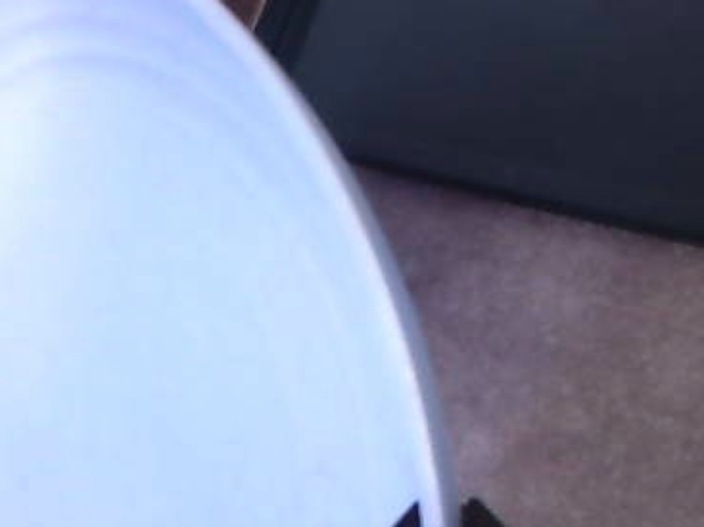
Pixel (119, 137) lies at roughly 15.8 cm from the camera.
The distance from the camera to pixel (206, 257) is 15.0 cm.
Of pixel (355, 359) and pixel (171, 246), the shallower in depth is pixel (355, 359).
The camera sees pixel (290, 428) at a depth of 14.0 cm.
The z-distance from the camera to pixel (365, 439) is 13.0 cm.
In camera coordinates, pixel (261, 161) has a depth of 13.8 cm.
